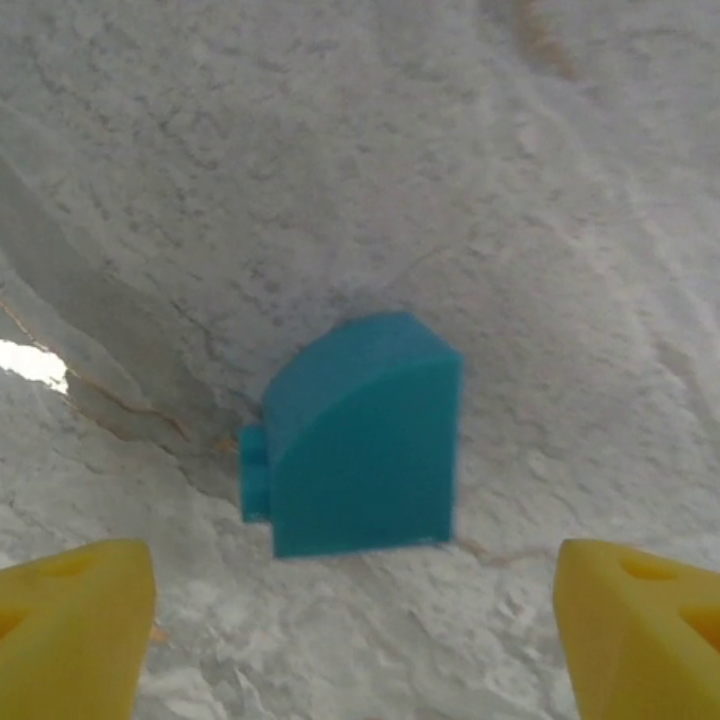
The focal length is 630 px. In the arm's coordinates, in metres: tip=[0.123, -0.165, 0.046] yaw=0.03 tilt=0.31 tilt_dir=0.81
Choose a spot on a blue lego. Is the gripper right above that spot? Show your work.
Blue lego: pixel (348, 461)
Spot straight below the gripper: (346, 557)
Gap right in the picture ≈ 0.000 m
Gap up in the picture ≈ 0.016 m
Picture right, in the arm's axes = (cos(yaw), sin(yaw)) = (cos(0.03), sin(0.03)) = (1.000, 0.030)
Picture up, in the arm's axes = (-sin(yaw), cos(yaw)) = (-0.030, 1.000)
Move = gap right × picture right + gap up × picture up = 0.000 × (1.000, 0.030) + 0.016 × (-0.030, 1.000) = (0.000, 0.016) m
Goal = tip + move = (0.123, -0.165) + (0.000, 0.016) = (0.123, -0.149) m
Length of the move = √(0.000² + 0.016²) = 0.016 m
Lined up (within 0.02 m)? 0.016 < 0.02, so yes
